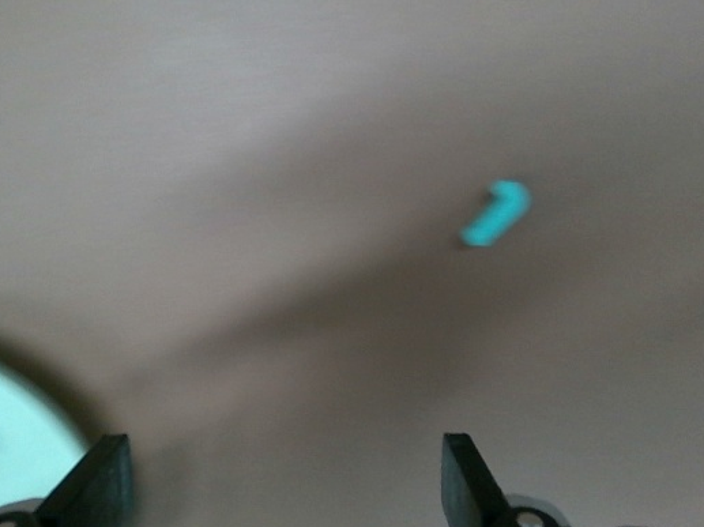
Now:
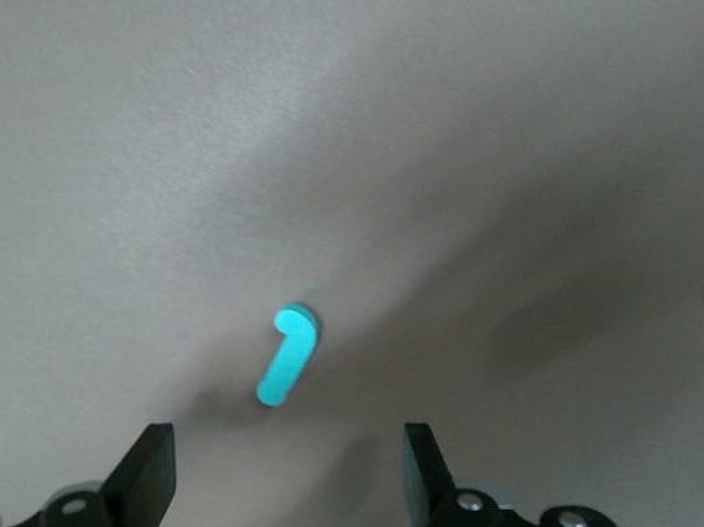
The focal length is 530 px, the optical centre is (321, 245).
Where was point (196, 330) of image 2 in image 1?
[425, 179]
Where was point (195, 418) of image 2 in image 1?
[402, 243]
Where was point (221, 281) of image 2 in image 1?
[455, 149]
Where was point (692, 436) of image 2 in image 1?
out of view
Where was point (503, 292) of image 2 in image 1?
[635, 204]
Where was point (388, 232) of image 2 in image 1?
[578, 144]
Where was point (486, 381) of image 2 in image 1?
[604, 262]
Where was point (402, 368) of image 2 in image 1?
[554, 240]
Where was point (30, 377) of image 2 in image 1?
[290, 186]
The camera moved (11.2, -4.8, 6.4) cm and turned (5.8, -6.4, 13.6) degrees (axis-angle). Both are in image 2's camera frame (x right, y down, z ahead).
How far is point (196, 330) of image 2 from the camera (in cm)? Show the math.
Same point in image 1: (425, 179)
Lens distortion: small
Corrected for the turn = (425, 179) rotated by (-5.8, 6.4, -13.6) degrees = (474, 201)
Disparity in x = 474 − 196 = 278 px
Pixels from centre = 474 − 321 = 153 px
Depth = (focal length × move right − pixels from centre × move ahead) / disparity = (530 × 11.2 − 153 × 6.4) / 278 = (5936 − 979.2) / 278 = 4956.8 / 278 = 17.8 cm
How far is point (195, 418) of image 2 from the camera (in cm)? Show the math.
Same point in image 1: (402, 243)
Lens distortion: small
Corrected for the turn = (402, 243) rotated by (-5.8, 6.4, -13.6) degrees = (467, 270)
Disparity in x = 467 − 195 = 272 px
Pixels from centre = 467 − 321 = 146 px
Depth = (focal length × move right − pixels from centre × move ahead) / disparity = (530 × 11.2 − 146 × 6.4) / 272 = (5936 − 934.4) / 272 = 5001.6 / 272 = 18.4 cm
